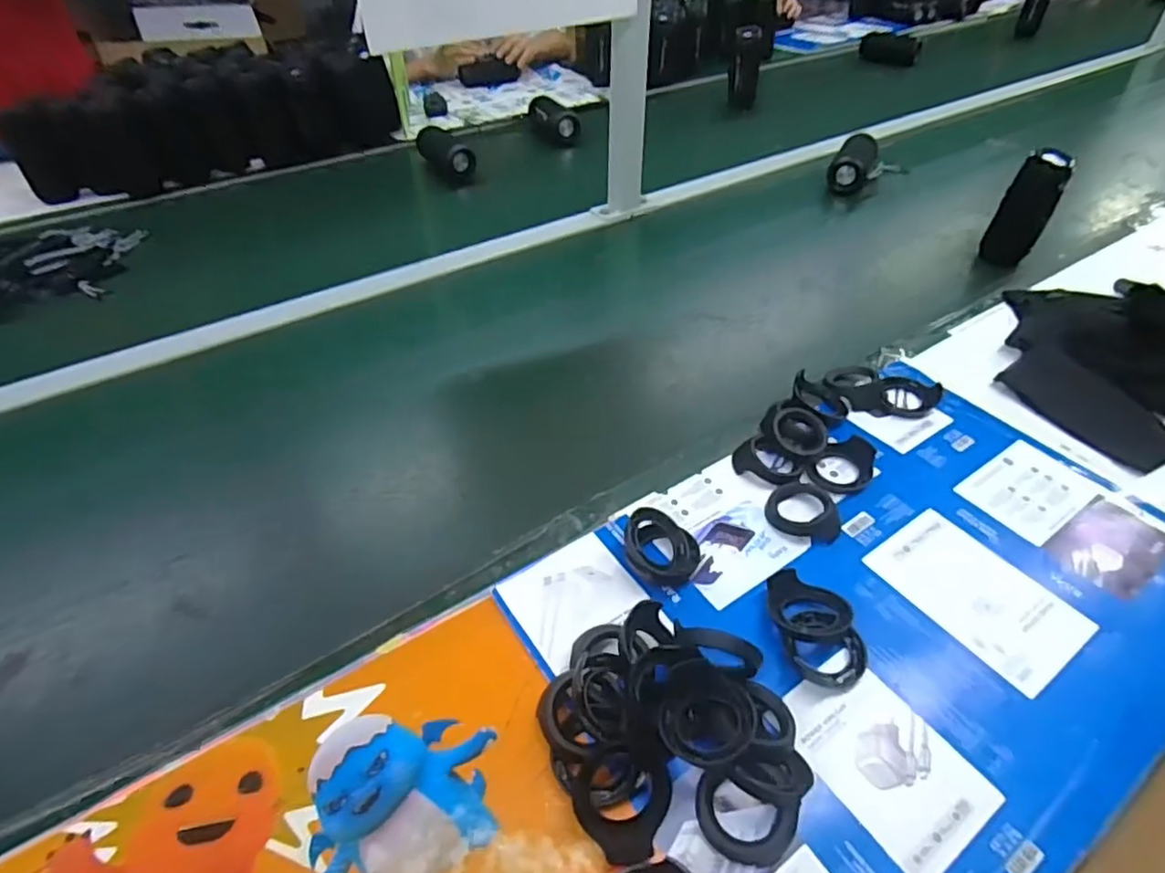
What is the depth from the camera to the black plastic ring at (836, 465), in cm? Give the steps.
Opposite edges: (805, 465), (874, 465)
True size parallel to the image plane ≈ 6.7 cm
Size in pixels = 874 − 805 = 69 px
Focal length ≈ 640 px
Distance from the camera = focal length × true size ÷ size in pixels = 640 × 6.7 ÷ 69 = 62.1 cm
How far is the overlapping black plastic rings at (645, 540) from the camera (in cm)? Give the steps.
Opposite edges: (662, 511), (662, 586)
True size parallel to the image plane ≈ 6.3 cm
Size in pixels = 586 − 511 = 75 px
Distance from the camera = focal length × true size ÷ size in pixels = 640 × 6.3 ÷ 75 = 53.8 cm
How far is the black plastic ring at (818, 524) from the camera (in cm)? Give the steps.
Opposite edges: (764, 511), (837, 511)
True size parallel to the image plane ≈ 6.7 cm
Size in pixels = 837 − 764 = 73 px
Distance from the camera = focal length × true size ÷ size in pixels = 640 × 6.7 ÷ 73 = 58.7 cm
